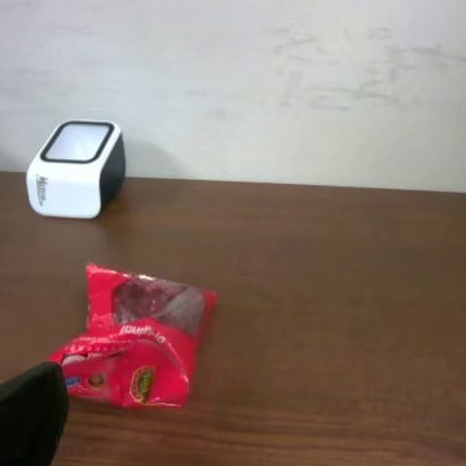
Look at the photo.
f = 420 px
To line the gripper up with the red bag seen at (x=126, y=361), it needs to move 92 mm to the left.
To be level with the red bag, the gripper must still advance 138 mm.
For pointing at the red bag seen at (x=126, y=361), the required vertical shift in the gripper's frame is down.
